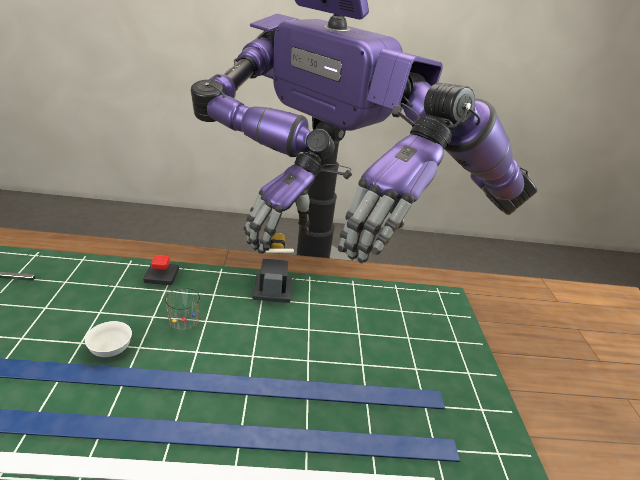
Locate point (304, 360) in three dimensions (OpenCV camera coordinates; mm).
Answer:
(-42, 328, 1216)

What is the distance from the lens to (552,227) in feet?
11.350

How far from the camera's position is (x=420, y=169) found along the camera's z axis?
948 mm

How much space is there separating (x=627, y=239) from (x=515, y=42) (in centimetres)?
188.6

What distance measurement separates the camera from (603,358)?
138.3 centimetres

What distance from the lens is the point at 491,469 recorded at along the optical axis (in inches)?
39.75

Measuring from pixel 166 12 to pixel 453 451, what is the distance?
273.1 cm

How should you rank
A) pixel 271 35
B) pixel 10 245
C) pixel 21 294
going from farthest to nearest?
pixel 271 35 > pixel 10 245 > pixel 21 294

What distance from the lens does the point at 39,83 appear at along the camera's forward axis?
285.6 centimetres

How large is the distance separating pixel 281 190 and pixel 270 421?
0.693 meters

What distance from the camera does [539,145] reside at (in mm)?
3105

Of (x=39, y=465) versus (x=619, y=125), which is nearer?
(x=39, y=465)

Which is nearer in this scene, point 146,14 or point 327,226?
point 327,226

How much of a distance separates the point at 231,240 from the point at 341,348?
1.916m

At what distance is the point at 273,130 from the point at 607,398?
1.259 metres

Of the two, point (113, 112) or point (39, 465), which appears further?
point (113, 112)

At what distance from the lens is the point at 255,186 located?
3.253 metres

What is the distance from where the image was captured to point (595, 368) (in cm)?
134.1

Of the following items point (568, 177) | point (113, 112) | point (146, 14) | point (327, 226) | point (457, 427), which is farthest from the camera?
point (568, 177)

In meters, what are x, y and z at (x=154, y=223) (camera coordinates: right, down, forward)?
(-1.150, -0.115, 3.107)

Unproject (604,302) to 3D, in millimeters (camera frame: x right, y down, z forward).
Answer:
(1043, 229, 1639)

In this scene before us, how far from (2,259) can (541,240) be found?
3465 mm

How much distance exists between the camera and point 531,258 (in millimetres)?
3317
